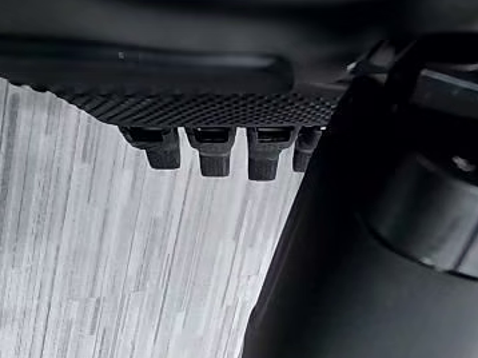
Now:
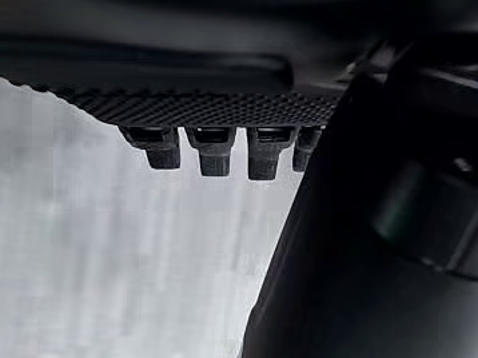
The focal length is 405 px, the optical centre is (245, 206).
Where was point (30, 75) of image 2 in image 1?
on the gripper
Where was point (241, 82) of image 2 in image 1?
on the gripper
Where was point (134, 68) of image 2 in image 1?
on the gripper
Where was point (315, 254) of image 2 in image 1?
on the gripper
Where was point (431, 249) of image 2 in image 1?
on the gripper
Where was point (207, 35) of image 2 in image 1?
on the gripper
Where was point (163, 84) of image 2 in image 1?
on the gripper
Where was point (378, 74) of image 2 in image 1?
on the gripper
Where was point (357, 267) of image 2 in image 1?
on the gripper
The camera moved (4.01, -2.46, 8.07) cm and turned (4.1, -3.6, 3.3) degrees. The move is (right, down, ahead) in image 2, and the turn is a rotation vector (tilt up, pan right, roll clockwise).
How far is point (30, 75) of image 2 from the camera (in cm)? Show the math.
Match in image 1: it moves with the camera, so can't triangulate
Depth by eye ≈ 6.5 cm
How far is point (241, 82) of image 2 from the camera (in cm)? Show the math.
Match in image 1: it moves with the camera, so can't triangulate
Depth by eye ≈ 6.5 cm
